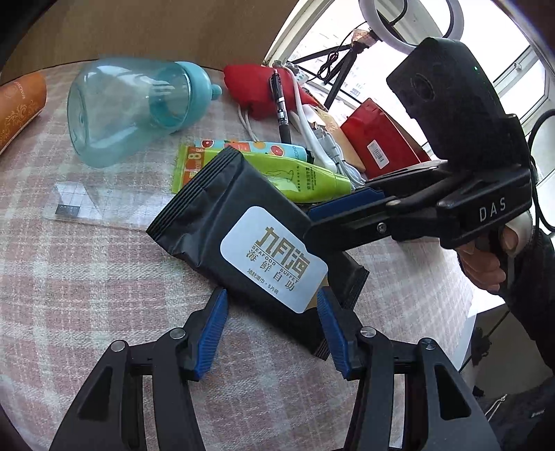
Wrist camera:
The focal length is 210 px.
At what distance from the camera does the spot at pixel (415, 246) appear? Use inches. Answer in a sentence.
The distance from the camera to the spot at pixel (415, 246) is 12.1 in.
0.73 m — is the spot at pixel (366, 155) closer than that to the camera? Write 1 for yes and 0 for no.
1
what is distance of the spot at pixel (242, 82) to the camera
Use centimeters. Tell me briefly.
The depth of the spot at pixel (242, 82) is 20.8 cm.
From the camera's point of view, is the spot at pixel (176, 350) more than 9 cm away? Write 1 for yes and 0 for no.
0
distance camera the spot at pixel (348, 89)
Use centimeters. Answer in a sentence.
The spot at pixel (348, 89) is at a depth of 52.1 cm.
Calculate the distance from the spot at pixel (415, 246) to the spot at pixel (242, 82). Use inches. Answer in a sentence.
The estimated distance from the spot at pixel (242, 82) to the spot at pixel (415, 246) is 14.3 in.
